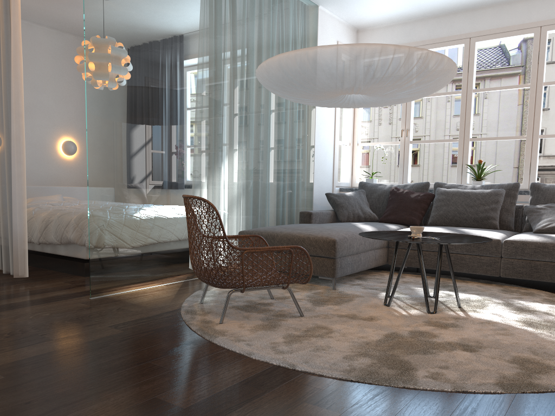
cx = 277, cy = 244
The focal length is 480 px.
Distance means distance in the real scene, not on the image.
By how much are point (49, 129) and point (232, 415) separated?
5.85m

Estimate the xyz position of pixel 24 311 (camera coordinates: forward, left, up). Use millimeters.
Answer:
(2890, 1525, -405)

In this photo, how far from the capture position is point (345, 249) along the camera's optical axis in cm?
372

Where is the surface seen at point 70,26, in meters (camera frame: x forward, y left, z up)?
(6.10, 2.64, 2.77)

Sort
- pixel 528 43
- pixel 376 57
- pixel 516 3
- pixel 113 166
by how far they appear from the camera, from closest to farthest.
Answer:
pixel 376 57 → pixel 113 166 → pixel 516 3 → pixel 528 43

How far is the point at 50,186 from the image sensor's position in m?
6.35

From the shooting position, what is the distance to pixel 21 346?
7.39 ft

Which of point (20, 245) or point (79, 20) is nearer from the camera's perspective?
point (20, 245)

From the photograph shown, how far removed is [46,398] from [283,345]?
1053 mm

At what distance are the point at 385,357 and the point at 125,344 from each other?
4.05 ft

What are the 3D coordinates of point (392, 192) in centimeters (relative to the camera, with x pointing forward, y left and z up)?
(518, -124, 56)

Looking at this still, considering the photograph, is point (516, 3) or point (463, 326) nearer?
point (463, 326)

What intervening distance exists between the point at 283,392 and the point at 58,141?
5794 millimetres

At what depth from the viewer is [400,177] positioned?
19.2ft

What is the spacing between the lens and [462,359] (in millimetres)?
2156

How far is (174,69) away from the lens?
3681 mm

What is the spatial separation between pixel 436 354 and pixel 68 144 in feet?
18.9

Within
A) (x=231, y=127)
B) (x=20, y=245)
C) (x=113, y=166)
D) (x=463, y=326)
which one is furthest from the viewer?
(x=231, y=127)

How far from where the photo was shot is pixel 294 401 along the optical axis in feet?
5.63

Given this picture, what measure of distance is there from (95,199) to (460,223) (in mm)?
3306

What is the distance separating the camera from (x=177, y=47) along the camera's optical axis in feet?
12.1

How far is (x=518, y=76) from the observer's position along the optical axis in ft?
175

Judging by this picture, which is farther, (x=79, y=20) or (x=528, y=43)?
(x=528, y=43)
